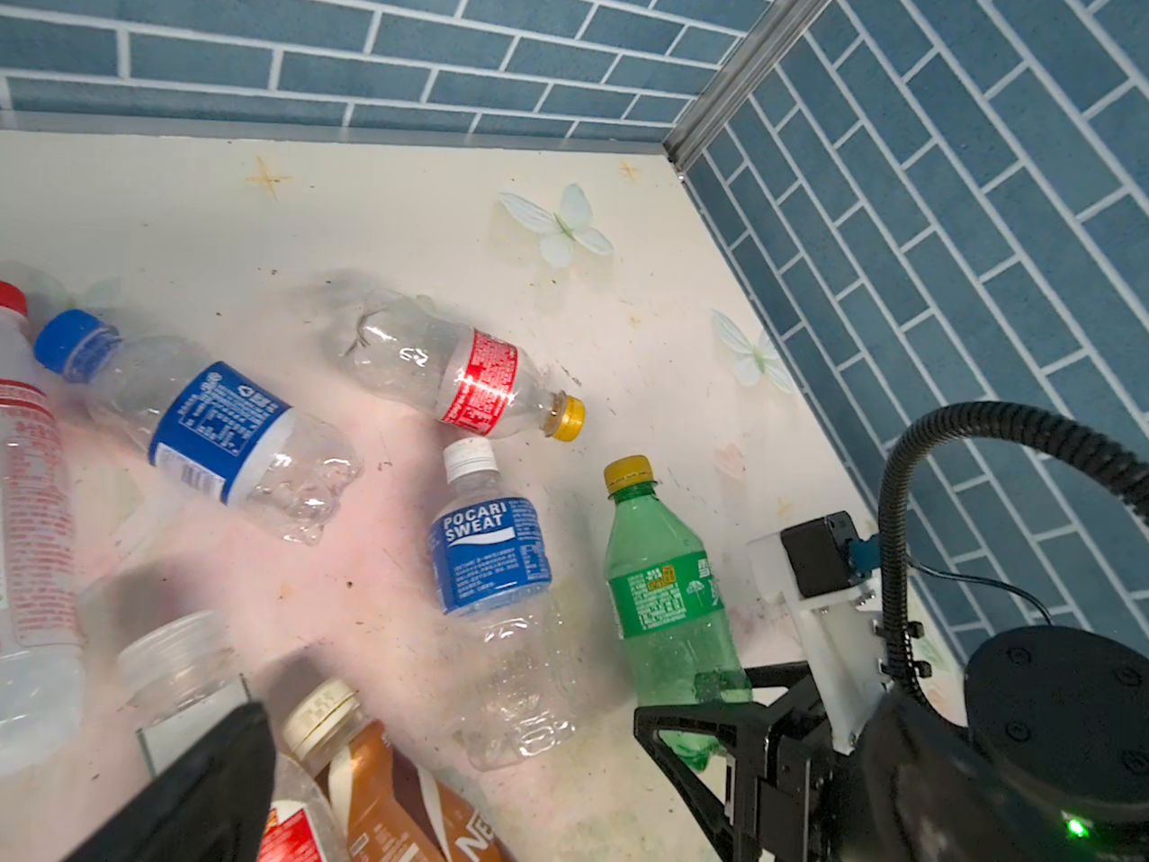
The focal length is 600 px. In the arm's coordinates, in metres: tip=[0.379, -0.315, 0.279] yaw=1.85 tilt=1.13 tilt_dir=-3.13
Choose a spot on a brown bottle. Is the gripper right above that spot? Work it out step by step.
Brown bottle: pixel (407, 821)
Where the gripper would land: (280, 789)
Gap right in the image ≈ 0.048 m
Gap up in the image ≈ -0.012 m
Image right, in the arm's axes = (cos(yaw), sin(yaw)) = (cos(1.85), sin(1.85)) = (-0.276, 0.961)
Image up, in the arm's axes = (-sin(yaw), cos(yaw)) = (-0.961, -0.276)
Move = gap right × image right + gap up × image up = 0.048 × (-0.276, 0.961) + (-0.012) × (-0.961, -0.276) = (-0.002, 0.049) m
Target = tip + move = (0.379, -0.315) + (-0.002, 0.049) = (0.377, -0.266) m
Distance to move = √((-0.002)² + 0.049²) = 0.049 m
Lined up (within 0.02 m)? 0.049 ≥ 0.02, so no
